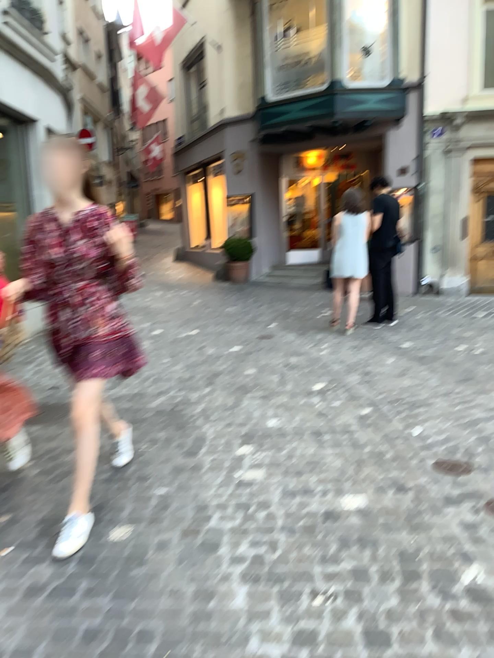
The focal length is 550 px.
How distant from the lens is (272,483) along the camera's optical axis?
2787 millimetres

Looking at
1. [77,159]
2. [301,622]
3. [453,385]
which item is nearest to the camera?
[301,622]

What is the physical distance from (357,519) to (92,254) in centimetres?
168

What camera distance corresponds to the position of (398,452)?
309 centimetres

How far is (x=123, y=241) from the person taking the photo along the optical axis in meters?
2.51

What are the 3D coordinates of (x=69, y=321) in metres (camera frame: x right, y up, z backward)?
(-0.83, 0.00, -2.60)

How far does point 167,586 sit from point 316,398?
2252 millimetres

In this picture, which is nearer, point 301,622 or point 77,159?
point 301,622

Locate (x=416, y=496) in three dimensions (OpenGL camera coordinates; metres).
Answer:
(0.81, -0.82, -2.60)

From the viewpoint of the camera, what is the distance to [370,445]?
3215mm

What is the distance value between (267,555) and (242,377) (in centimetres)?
246

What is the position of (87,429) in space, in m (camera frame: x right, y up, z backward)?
(-0.78, -0.53, -2.70)

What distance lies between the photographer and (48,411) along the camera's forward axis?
373cm

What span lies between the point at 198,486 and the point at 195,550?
0.55 metres

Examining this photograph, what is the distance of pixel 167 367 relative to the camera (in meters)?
4.88

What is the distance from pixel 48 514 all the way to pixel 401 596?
1.56m

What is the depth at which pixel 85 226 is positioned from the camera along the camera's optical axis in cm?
252

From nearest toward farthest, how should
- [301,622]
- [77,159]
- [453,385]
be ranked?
[301,622], [77,159], [453,385]

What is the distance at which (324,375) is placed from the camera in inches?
183

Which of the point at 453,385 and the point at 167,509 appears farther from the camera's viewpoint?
the point at 453,385

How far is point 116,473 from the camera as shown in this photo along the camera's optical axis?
2941 mm

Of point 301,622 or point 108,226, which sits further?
point 108,226

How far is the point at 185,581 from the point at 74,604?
393mm
